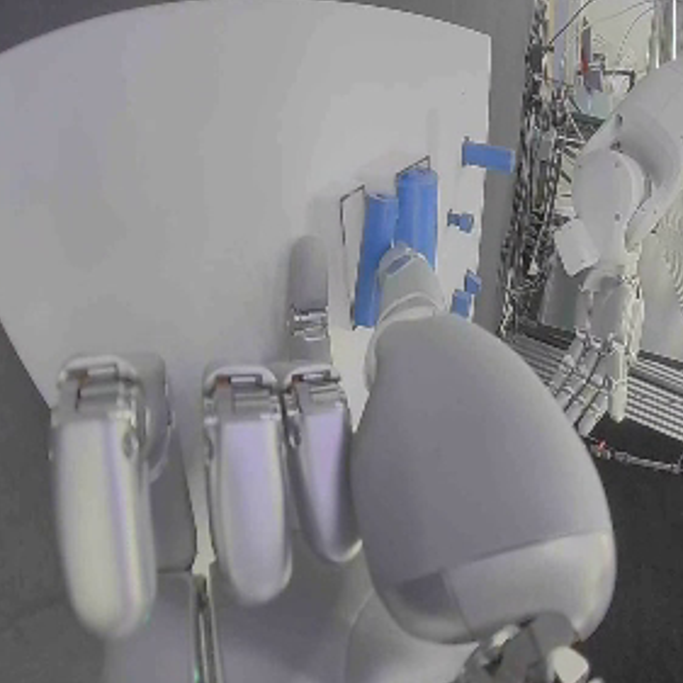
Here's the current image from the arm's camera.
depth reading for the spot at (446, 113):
21.8 cm
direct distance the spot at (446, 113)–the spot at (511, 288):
55.9 cm
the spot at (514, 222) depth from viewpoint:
59.1 cm
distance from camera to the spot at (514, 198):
56.6 cm
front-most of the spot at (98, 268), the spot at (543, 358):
the spot at (98, 268)
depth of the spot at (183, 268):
9.9 cm
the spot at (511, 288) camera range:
68.1 cm
